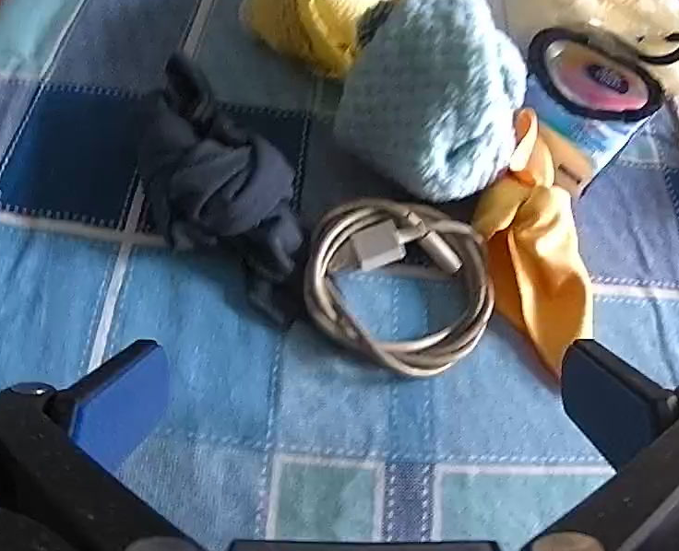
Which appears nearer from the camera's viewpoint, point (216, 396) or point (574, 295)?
point (216, 396)

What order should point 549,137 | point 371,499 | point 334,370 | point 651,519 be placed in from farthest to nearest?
point 549,137 > point 334,370 > point 371,499 > point 651,519

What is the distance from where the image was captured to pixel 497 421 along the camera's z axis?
22.7cm

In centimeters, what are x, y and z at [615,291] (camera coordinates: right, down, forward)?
(11.0, 0.8, 26.0)

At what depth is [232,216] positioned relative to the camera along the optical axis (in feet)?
0.72

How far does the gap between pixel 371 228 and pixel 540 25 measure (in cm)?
13.1

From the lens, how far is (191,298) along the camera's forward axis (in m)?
0.24

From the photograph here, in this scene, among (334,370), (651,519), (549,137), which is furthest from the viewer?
(549,137)

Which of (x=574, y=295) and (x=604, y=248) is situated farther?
(x=604, y=248)

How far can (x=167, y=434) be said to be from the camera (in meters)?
0.21

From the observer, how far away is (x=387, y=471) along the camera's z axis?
213 millimetres

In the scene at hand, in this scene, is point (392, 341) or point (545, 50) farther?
point (545, 50)

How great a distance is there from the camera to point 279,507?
20.3 centimetres

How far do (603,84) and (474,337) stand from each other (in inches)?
5.44

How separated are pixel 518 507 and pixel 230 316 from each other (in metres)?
0.12

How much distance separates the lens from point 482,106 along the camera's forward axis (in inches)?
8.50

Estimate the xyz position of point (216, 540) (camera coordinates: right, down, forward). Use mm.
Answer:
(-37, 80, 195)

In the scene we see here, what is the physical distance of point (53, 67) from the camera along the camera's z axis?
11.14 inches

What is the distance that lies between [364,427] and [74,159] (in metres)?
0.15

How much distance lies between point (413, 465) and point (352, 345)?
0.04 metres

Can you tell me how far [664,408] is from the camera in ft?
0.33

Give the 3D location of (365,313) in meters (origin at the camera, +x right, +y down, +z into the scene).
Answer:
(0.009, 0.014, 0.242)

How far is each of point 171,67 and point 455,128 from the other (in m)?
0.11
